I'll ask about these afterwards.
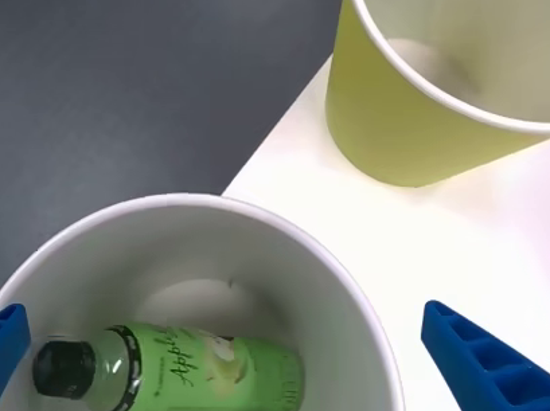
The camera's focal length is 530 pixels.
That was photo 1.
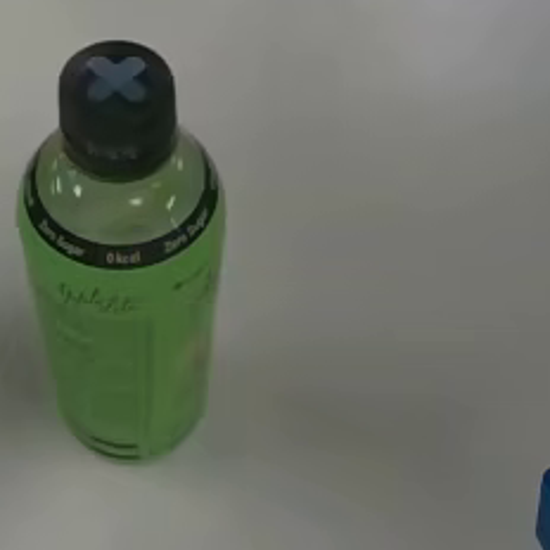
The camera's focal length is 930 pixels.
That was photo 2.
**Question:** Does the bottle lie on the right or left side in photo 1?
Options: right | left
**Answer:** left

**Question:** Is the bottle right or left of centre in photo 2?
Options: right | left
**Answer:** left

